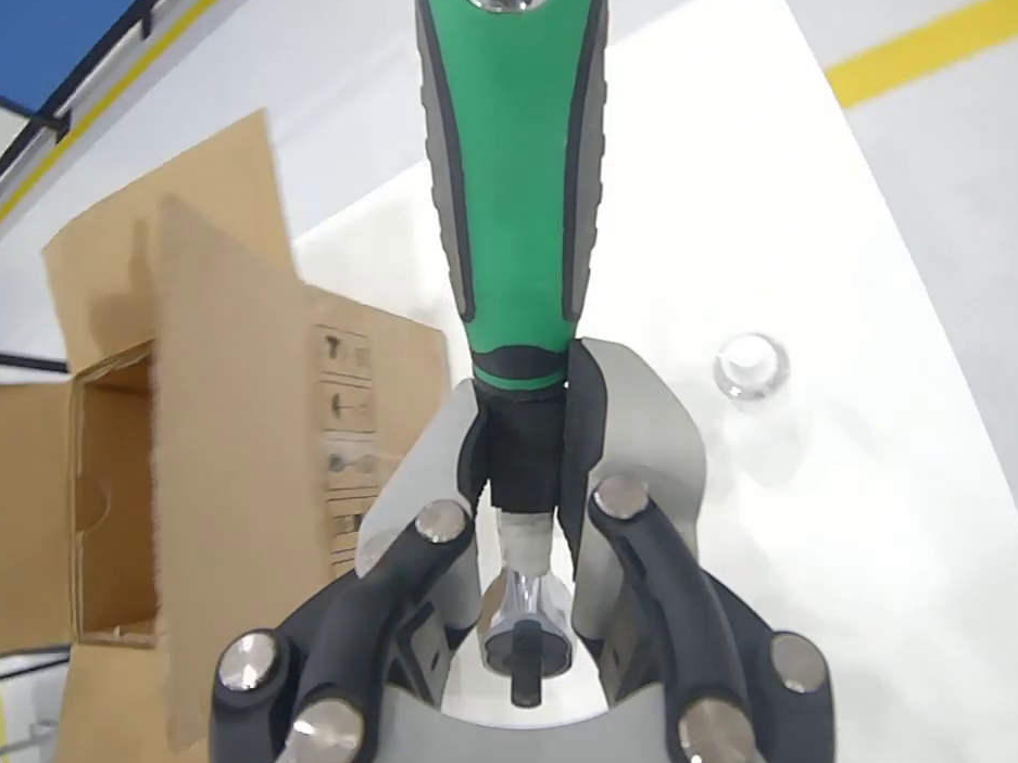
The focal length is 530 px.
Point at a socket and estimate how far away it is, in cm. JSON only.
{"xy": [753, 364], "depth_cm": 27.4}
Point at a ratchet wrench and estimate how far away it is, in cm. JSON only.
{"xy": [514, 143], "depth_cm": 7.8}
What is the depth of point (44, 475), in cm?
43.0
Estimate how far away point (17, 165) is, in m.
2.38
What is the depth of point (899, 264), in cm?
33.8
